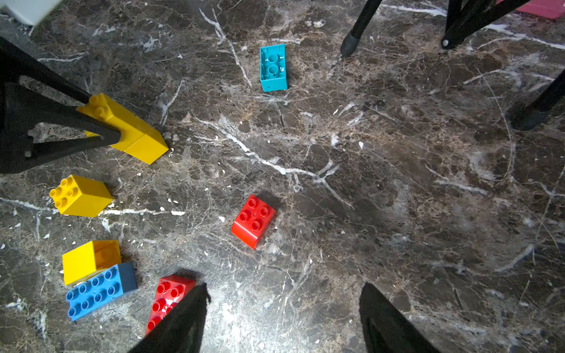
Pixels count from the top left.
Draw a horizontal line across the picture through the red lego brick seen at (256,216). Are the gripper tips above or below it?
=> below
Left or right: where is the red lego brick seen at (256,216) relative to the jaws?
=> left
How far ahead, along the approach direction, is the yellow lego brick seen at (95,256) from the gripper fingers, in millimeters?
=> 94 mm
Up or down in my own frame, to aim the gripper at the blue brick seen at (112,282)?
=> down
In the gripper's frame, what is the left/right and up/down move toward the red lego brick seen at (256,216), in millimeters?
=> left: 27 mm, down: 38 mm
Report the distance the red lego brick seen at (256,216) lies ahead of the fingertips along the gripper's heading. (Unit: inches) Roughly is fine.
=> 4 in
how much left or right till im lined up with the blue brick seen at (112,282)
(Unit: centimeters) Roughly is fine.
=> left: 18 cm
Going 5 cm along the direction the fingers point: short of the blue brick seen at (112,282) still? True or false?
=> true
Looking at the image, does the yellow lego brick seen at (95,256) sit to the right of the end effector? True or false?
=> false
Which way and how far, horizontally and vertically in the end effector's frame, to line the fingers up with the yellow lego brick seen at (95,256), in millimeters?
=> left: 202 mm, down: 76 mm
